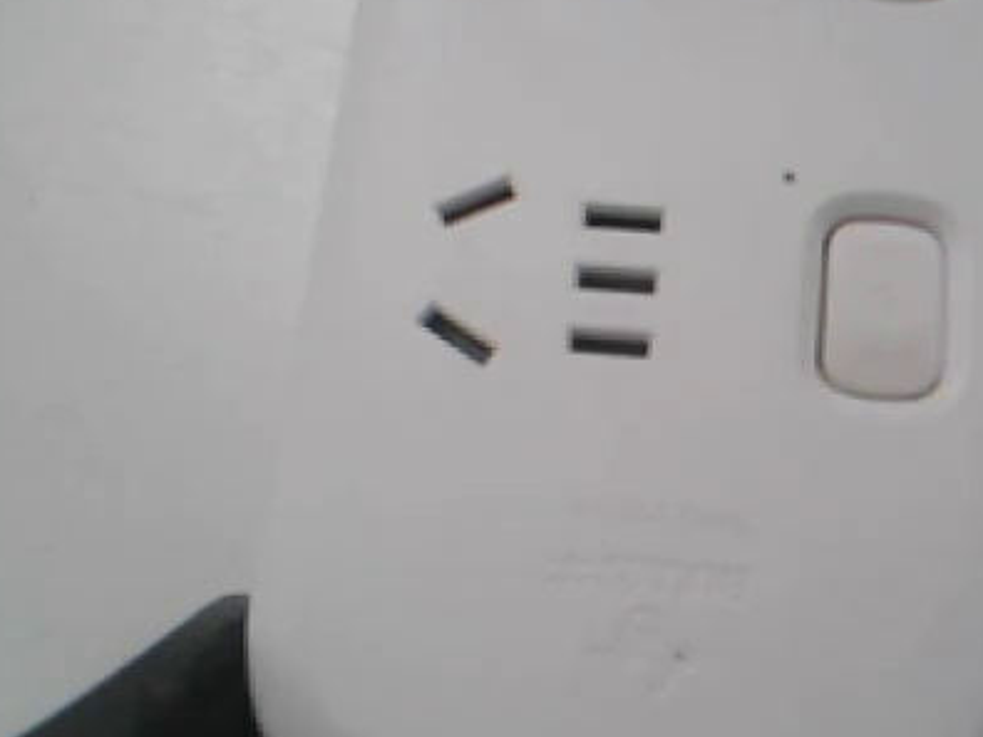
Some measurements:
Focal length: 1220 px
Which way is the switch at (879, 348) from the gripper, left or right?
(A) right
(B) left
(A) right
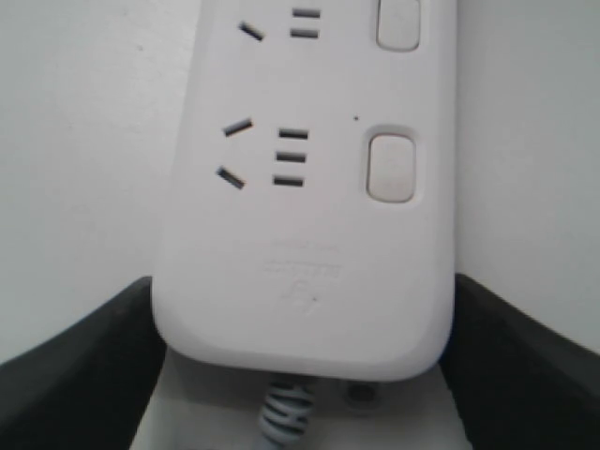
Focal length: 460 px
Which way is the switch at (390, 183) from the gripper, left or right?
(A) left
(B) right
(B) right
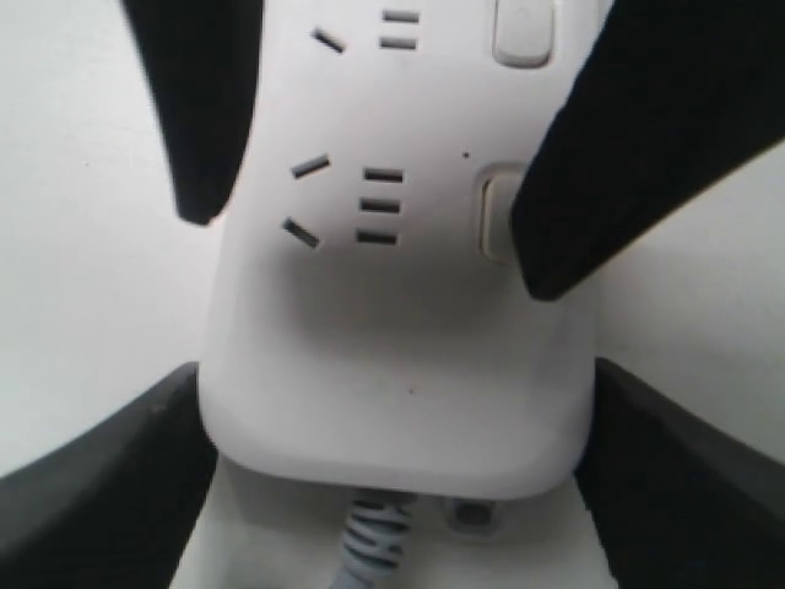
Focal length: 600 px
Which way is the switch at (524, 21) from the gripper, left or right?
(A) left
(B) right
(B) right
